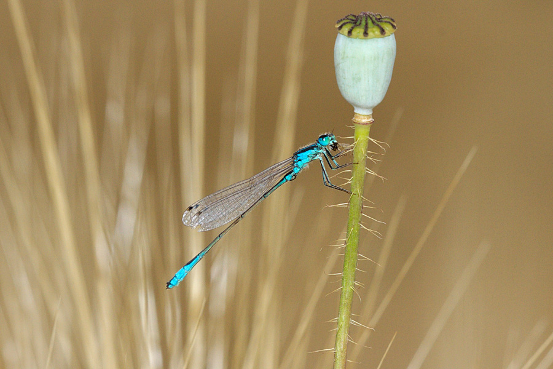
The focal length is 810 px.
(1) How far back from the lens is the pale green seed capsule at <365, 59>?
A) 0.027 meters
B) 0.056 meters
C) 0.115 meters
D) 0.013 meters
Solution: C)
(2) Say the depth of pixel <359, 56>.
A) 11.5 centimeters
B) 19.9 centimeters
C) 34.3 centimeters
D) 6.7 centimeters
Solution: A)
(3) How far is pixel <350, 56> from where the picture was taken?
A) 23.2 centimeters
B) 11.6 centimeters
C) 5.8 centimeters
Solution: B)
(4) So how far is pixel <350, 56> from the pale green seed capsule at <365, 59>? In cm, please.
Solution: 0.2 centimeters
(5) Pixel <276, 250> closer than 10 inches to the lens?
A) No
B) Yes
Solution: B)
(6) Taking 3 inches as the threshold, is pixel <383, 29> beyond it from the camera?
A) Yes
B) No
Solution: A)
